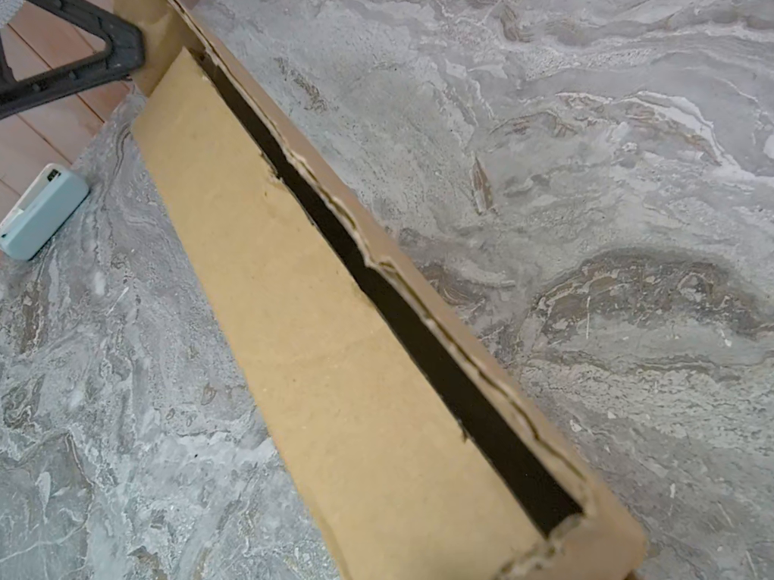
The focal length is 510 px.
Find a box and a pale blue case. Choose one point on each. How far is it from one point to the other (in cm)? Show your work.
Box: pixel (471, 525), depth ≈ 11.0 cm
Pale blue case: pixel (57, 192), depth ≈ 53.5 cm
Difference in the image plane ≈ 43.1 cm
Depth difference = 53.5 - 11.0 = 42.5 cm
Straight-line distance = sqrt(difference in the image plane^2 + depth difference^2) = sqrt(43.1^2 + 42.5^2) = 60.5 cm
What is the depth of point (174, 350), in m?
0.41
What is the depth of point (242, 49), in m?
0.57
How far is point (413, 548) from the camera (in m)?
0.12
